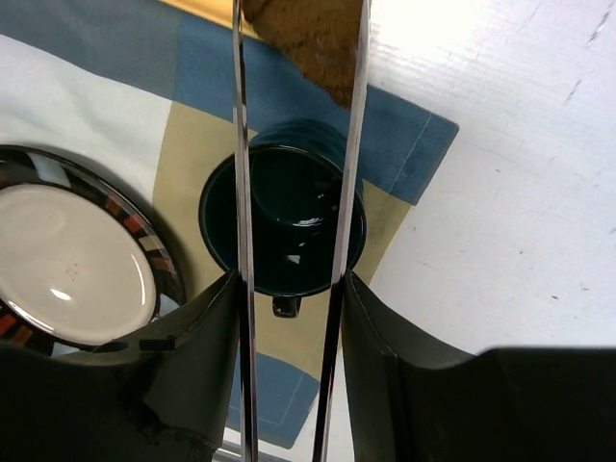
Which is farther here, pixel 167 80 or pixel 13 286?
pixel 13 286

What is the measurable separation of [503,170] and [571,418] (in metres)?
0.26

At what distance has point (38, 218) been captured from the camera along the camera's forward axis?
0.30 meters

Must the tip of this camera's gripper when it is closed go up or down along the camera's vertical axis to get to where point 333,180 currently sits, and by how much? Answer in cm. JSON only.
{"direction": "up", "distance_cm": 5.5}

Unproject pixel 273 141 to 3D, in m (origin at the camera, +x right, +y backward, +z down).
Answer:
(-0.017, -0.185, -0.047)

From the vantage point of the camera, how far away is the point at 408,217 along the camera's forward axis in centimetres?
27.6

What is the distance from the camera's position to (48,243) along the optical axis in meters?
0.31

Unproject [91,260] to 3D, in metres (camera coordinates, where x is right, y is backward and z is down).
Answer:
(-0.183, -0.316, 0.020)

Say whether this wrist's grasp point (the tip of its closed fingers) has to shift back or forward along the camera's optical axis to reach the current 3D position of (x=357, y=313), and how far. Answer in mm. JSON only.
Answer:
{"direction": "back", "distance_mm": 49}

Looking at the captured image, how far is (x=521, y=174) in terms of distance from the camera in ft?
0.83

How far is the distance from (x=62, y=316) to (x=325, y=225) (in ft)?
0.88

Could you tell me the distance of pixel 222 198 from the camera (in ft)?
0.68

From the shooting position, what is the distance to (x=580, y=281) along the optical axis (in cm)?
28.5

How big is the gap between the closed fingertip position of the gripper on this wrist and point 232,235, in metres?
0.08

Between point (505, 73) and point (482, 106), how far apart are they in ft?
0.07

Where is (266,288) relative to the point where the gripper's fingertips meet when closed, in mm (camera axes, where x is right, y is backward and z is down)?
(-18, -64, 13)

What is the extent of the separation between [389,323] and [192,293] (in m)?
0.26

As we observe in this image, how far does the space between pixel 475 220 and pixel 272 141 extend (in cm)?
16.8

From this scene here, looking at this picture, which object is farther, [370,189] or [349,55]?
[370,189]

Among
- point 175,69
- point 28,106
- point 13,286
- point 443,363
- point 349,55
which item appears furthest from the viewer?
point 13,286

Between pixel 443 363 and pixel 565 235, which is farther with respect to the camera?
pixel 565 235

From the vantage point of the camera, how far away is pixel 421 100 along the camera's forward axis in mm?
239

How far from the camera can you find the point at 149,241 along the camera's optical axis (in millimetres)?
286

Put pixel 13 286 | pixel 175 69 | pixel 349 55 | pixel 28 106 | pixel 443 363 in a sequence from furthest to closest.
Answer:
pixel 13 286 → pixel 28 106 → pixel 175 69 → pixel 349 55 → pixel 443 363

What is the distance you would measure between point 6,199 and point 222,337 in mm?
307

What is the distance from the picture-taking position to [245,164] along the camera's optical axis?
0.631 ft

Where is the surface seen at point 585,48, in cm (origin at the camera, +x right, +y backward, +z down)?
(16.2, -21.7, -11.0)
